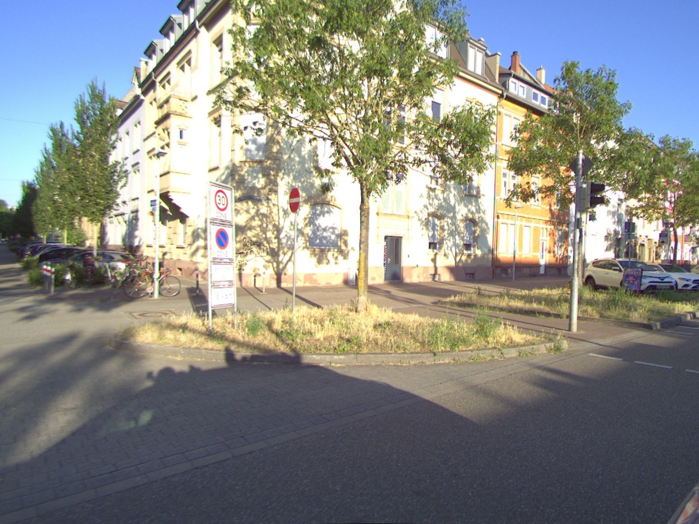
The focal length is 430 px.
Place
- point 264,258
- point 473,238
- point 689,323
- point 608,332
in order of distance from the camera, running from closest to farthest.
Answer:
1. point 608,332
2. point 689,323
3. point 264,258
4. point 473,238

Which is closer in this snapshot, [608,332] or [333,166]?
[608,332]

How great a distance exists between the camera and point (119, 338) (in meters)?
7.54

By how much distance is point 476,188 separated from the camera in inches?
1068

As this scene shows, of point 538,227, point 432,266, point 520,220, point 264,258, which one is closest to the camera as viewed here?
point 264,258

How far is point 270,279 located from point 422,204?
995 cm

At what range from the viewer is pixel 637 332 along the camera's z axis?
29.4ft

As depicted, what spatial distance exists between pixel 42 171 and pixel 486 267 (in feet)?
92.9

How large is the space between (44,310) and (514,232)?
26.7m

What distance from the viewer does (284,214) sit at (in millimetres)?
18653

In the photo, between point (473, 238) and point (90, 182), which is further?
point (473, 238)

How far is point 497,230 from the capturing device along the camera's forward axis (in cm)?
2814

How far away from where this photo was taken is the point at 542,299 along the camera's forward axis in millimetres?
13728

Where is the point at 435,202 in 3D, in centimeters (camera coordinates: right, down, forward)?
(492, -326, 2447)

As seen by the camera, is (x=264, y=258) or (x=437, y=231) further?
(x=437, y=231)

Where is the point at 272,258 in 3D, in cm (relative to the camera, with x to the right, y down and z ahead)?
(-318, -14, 1840)

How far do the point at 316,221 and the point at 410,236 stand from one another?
216 inches

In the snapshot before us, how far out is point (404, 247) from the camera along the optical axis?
74.8ft

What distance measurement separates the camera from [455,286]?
68.0 feet

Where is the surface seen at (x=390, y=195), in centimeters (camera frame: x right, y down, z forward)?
(213, -332, 2233)

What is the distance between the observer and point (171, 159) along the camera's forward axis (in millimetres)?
21671

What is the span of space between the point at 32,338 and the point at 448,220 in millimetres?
20724

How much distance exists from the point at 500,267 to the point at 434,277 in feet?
20.8
